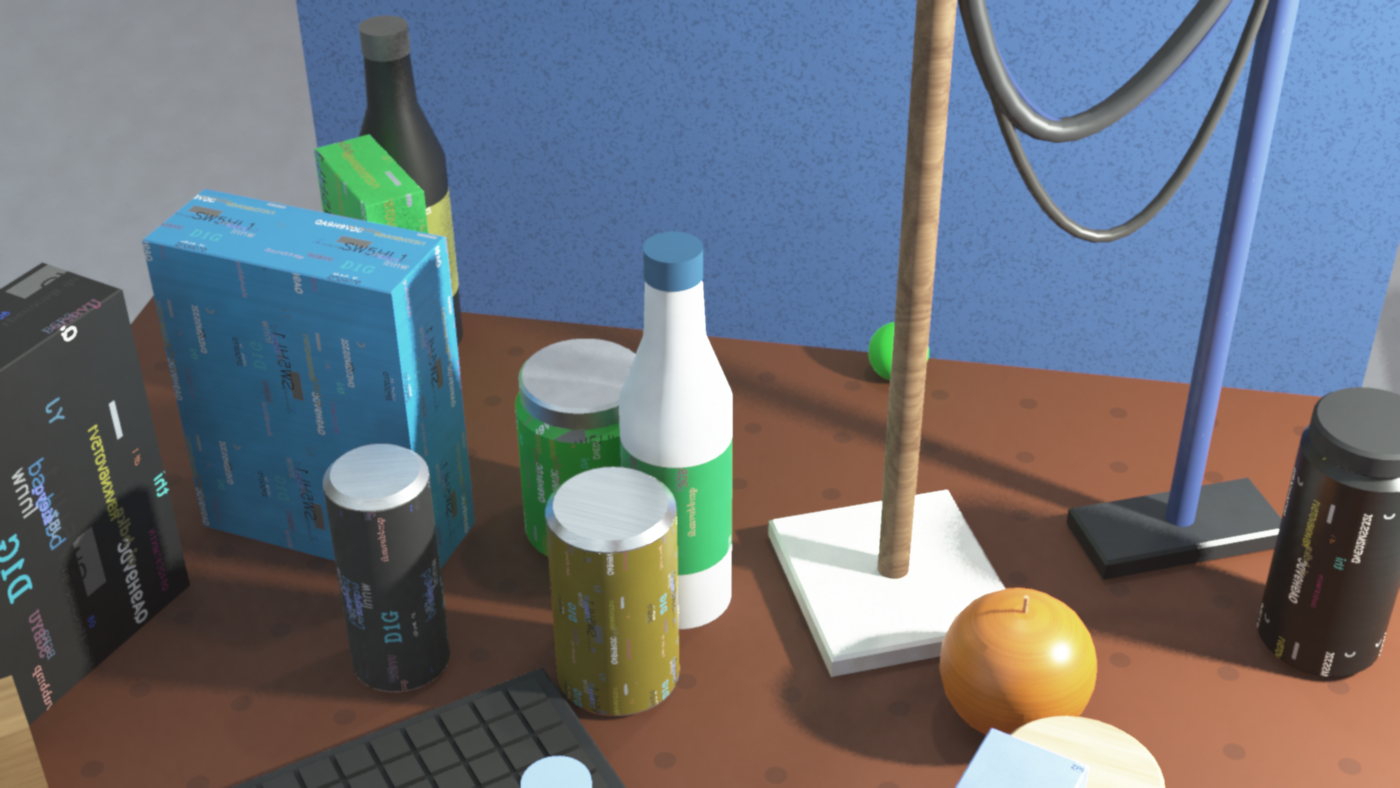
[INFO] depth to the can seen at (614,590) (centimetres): 90
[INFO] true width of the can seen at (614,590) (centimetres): 6
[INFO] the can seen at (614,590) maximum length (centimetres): 13
